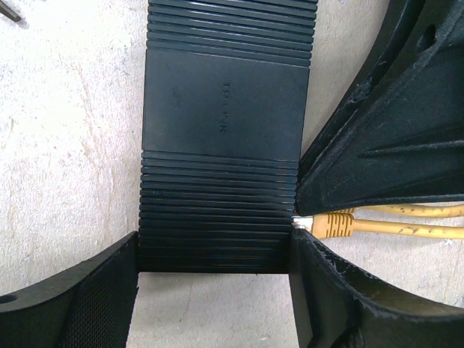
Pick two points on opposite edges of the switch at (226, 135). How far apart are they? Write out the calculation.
Physical span ≈ 6.4 cm
Endpoints: (142, 131), (301, 139)
Span in pixels = √((301 - 142)² + (139 - 131)²) = 159 px
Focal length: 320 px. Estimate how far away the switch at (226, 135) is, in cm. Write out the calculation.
Distance = focal length · physical span / span in pixels = 320 · 6.4 / 159 = 12.9 cm
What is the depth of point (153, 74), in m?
0.12
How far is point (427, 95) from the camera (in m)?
0.12
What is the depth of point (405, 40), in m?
0.12
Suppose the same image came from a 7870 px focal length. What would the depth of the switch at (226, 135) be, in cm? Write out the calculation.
Distance = focal length · physical span / span in pixels = 7870 · 6.4 / 159 = 316.8 cm
